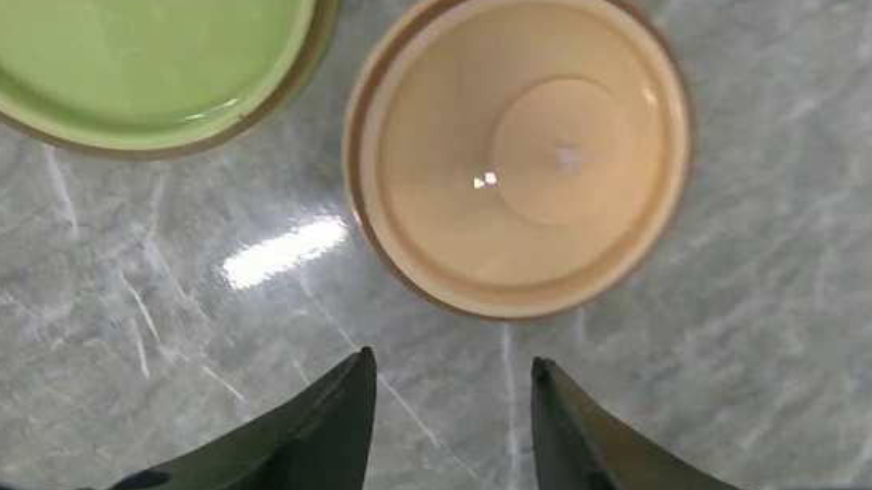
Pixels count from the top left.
Which is closer: the green lid at (x=144, y=18), the tan lid at (x=516, y=142)?
the green lid

Width of the tan lid at (x=516, y=142) please.
roughly 10.9 cm

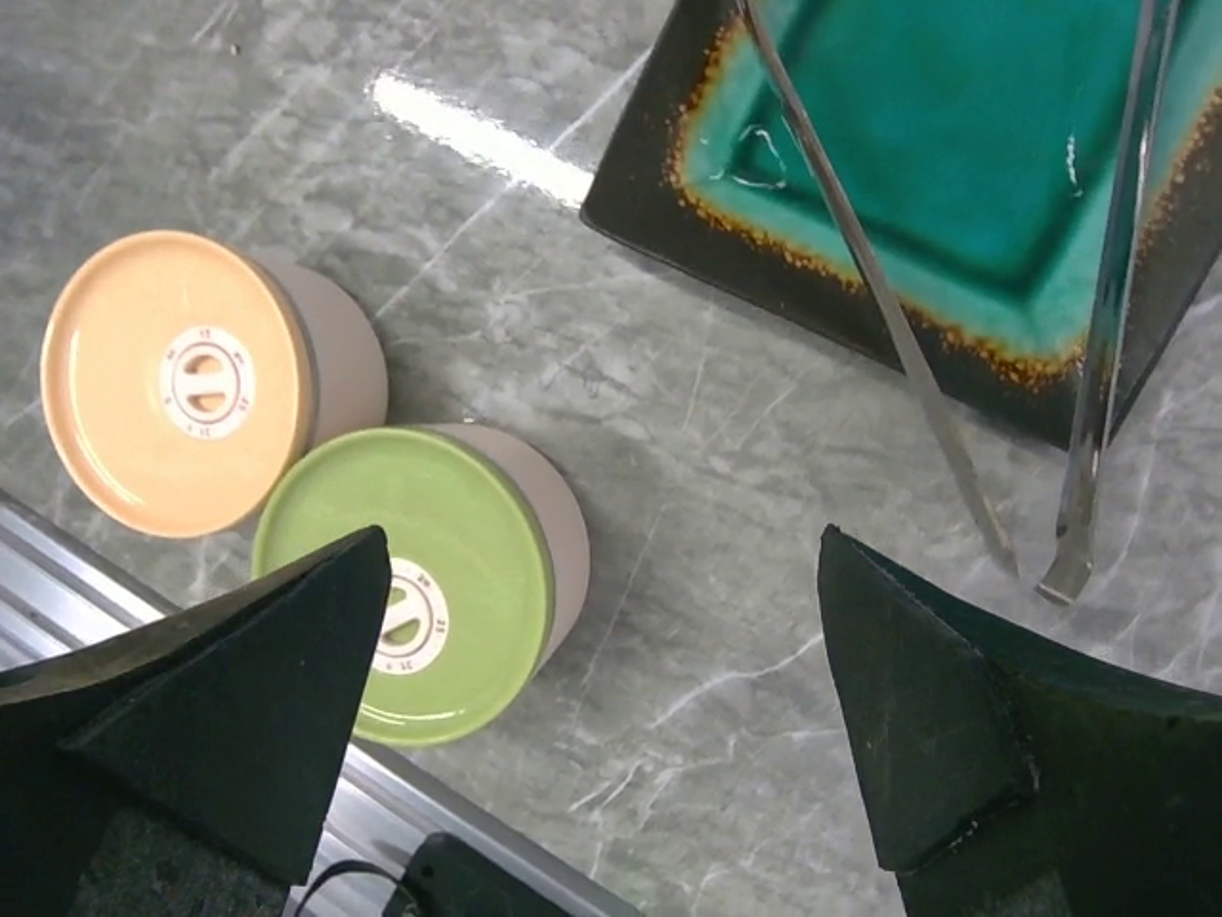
Width of the orange-lidded tin please.
roughly 12.3 cm

